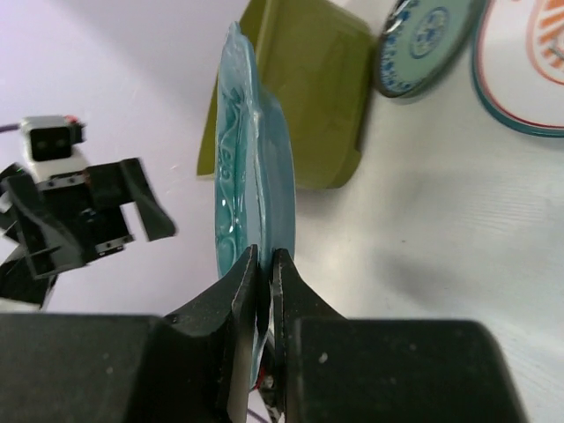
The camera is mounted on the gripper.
> Which sits closer to the camera, the surface at 530,204 or the surface at 91,81, in this frame? Reply in plain English.
I'd say the surface at 530,204.
> Work out how far the surface at 408,174 is from the camera's viewpoint. I need it in centimeters. Reply in plain English.
Estimated at 36.1 centimeters.
> I'd like the distance from the camera to the surface at 336,63. I need it in centimeters. Reply in plain English.
About 41.8 centimeters.
> How much distance lies between the surface at 530,204 and the surface at 408,174, point to point? I need it in centimeters. Reply in plain English.
Around 13.5 centimeters.
> what is distance of the surface at 510,56 to the camera
I need it in centimeters. Reply in plain English.
It's roughly 26.5 centimeters from the lens.
> Of the surface at 482,275 and the surface at 154,259, which one is farther from the camera? Reply in plain English.
The surface at 154,259 lies farther out.
> Quick check: how far is the surface at 510,56 from the surface at 91,81? I need it in centimeters. Reply in plain English.
It's about 78.3 centimeters.
